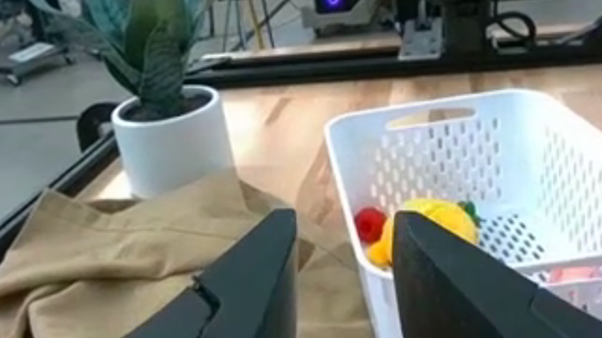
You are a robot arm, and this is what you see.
Question: From the surface at (x=599, y=196), how far is the surface at (x=542, y=220)?
a. 8 cm
b. 13 cm
Answer: a.

Question: Distance of the surface at (x=542, y=220) from the lens?
a. 26 cm
b. 41 cm
Answer: b.

Question: distance from camera to the surface at (x=201, y=117)?
a. 35 cm
b. 50 cm
Answer: b.

Question: So is the surface at (x=165, y=290) further from the camera than 20 cm, would you say?
a. Yes
b. No
Answer: a.

Question: I'd like the distance from the camera to the surface at (x=59, y=153).
a. 439 cm
b. 264 cm
c. 731 cm
Answer: b.

Question: Compared with the surface at (x=554, y=320), is the surface at (x=396, y=192) farther from the camera?
a. Yes
b. No
Answer: a.

Question: What depth would a depth sensor at the camera report for the surface at (x=599, y=196)?
a. 132 cm
b. 33 cm
c. 67 cm
d. 264 cm
Answer: b.

Question: how far is it the surface at (x=59, y=153) to the surface at (x=554, y=320)
a. 480 cm
b. 279 cm
Answer: b.

